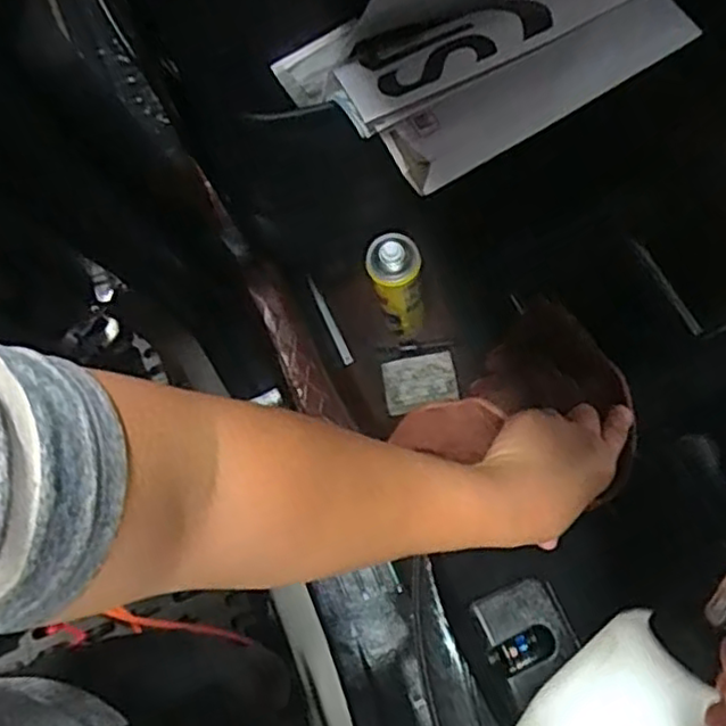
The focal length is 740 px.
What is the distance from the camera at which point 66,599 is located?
0.866 feet

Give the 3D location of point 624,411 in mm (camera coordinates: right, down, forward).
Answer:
(204, 37, 560)

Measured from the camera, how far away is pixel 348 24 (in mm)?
553

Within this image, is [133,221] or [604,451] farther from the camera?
[133,221]

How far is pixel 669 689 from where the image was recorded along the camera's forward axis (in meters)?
0.398

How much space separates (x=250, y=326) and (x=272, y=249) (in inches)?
3.90

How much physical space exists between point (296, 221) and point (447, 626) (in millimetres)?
459

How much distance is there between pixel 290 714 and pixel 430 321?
52.2cm

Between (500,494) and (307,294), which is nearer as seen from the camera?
(500,494)

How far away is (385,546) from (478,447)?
17.3cm

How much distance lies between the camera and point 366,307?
102.5cm

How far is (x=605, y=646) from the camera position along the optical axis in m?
0.436

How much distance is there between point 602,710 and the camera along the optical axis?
0.415 m

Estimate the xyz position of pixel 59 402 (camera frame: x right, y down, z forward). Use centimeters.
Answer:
(-10.5, 1.3, 26.6)

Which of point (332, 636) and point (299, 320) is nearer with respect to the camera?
point (332, 636)

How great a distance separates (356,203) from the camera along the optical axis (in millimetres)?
814

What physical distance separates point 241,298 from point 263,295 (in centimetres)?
15.5

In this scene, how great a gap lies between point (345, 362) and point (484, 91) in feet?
1.991

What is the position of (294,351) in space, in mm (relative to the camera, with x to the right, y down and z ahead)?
(-92, -17, 1015)

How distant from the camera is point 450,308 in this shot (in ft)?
3.305

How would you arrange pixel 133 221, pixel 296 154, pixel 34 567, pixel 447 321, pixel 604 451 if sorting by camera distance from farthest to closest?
pixel 447 321
pixel 296 154
pixel 133 221
pixel 604 451
pixel 34 567

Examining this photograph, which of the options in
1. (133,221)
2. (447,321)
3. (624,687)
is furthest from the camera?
(447,321)

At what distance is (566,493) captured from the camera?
1.585ft
